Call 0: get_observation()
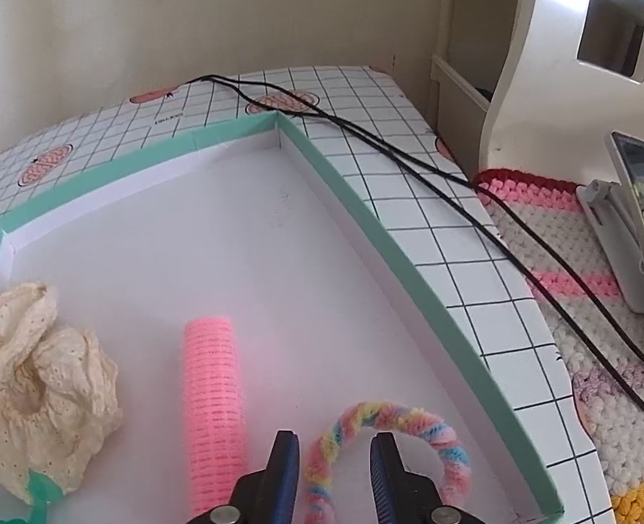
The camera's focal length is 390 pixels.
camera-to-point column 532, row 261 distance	0.21 m
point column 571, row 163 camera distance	0.25 m
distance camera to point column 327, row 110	0.34 m
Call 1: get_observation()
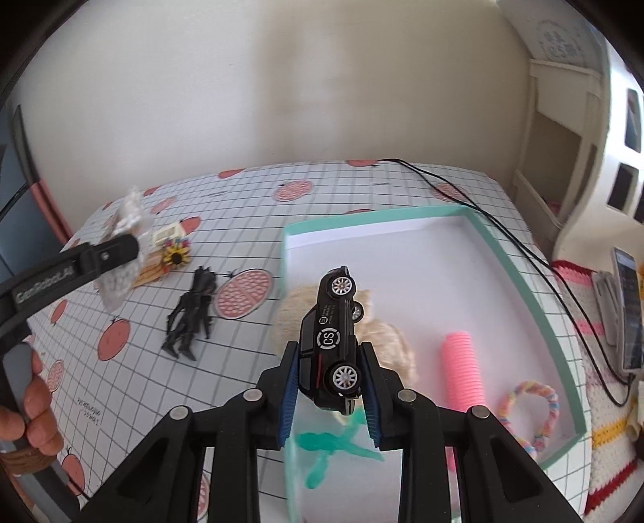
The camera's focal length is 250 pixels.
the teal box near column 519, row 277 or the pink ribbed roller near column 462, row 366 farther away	The teal box
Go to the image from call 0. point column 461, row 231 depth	0.22 m
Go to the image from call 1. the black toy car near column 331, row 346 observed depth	0.10 m
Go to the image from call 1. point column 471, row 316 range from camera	0.20 m
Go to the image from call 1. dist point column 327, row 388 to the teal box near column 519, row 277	0.22 m
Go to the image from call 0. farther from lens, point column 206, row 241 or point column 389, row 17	Point column 389, row 17
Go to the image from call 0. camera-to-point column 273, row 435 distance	0.14 m
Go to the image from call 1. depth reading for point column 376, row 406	0.07 m
